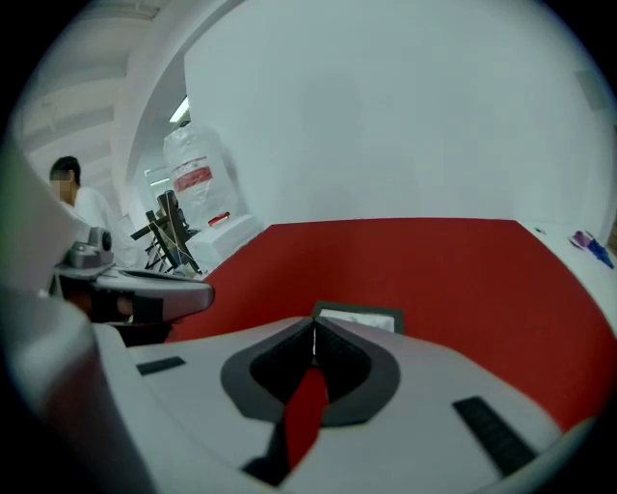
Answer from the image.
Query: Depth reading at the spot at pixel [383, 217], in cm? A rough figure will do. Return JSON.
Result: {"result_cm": 54}
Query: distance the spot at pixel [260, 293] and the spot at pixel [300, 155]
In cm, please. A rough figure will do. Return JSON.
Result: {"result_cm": 52}
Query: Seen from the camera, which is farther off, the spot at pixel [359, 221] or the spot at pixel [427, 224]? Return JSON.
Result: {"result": "spot at pixel [359, 221]"}
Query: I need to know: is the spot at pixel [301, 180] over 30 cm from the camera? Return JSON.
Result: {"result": true}
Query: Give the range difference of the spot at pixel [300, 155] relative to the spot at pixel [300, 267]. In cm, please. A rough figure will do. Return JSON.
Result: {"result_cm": 14}
